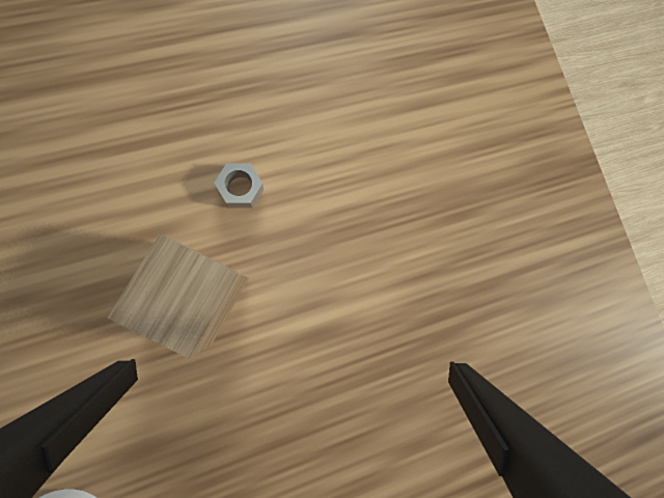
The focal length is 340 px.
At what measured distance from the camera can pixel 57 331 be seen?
0.15 meters

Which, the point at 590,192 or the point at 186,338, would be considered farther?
the point at 590,192

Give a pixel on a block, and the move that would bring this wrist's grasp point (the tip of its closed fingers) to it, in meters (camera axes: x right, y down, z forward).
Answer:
(178, 298), offset (-0.046, -0.014, 0.033)

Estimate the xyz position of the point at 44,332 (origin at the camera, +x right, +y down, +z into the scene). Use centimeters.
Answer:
(-12.8, 3.7, 15.0)

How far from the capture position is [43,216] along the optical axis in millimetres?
156

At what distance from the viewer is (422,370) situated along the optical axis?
168 millimetres

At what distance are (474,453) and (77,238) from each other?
216 mm

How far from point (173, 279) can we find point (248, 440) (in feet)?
0.28

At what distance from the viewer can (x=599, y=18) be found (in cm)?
98.7

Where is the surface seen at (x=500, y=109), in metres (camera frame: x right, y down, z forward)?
(0.096, -0.080, 0.193)

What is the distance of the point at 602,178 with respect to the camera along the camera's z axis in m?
0.20

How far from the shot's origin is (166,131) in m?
0.17

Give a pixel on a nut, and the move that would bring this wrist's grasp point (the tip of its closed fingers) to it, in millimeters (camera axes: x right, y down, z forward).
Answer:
(233, 174), offset (-37, -68, 74)

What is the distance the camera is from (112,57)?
0.17m

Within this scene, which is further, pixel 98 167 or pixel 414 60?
pixel 414 60

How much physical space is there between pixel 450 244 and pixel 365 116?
82mm

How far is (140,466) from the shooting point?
5.81 inches

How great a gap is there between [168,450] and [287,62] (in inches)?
7.79
